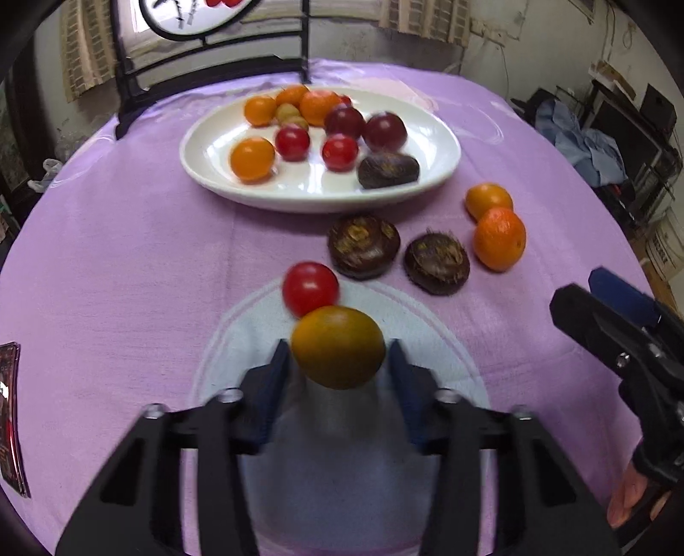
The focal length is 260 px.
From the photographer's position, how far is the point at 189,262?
15.5cm

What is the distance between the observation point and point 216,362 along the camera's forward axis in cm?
12.5

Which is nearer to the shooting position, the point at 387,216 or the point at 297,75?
the point at 387,216

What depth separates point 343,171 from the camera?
20.2 cm

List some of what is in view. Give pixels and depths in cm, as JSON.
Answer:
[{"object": "yellow-orange tomato", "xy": [337, 347], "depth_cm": 9.9}]

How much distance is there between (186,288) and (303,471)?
12.5 centimetres

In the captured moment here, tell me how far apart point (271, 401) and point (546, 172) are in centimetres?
40.0

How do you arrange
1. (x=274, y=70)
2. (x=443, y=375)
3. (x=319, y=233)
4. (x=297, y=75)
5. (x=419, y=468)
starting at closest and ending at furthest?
1. (x=419, y=468)
2. (x=443, y=375)
3. (x=319, y=233)
4. (x=274, y=70)
5. (x=297, y=75)

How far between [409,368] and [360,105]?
309 millimetres

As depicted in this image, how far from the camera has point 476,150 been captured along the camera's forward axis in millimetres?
250

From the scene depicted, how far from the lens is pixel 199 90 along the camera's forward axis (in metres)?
0.343

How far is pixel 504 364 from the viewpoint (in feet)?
0.423

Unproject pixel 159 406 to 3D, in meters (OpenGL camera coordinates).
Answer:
(-0.059, -0.041, -0.065)

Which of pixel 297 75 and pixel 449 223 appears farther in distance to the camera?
pixel 297 75

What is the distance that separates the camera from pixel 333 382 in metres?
0.104

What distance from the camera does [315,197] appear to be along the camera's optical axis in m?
0.137

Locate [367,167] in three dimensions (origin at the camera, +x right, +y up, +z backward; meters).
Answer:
(0.019, 0.075, -0.162)

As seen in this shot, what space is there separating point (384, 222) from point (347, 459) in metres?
0.131
